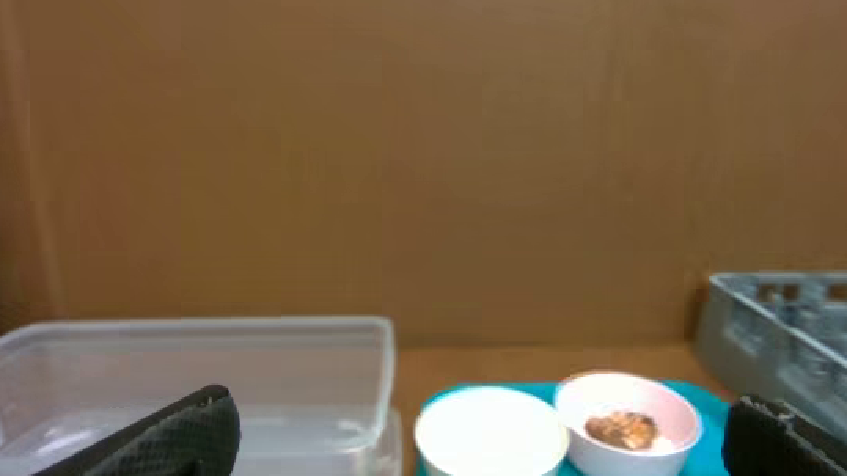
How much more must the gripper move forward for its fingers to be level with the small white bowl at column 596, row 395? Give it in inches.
Roughly 11.6 in

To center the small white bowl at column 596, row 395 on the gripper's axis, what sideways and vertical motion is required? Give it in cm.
10.7 cm right, 27.7 cm down

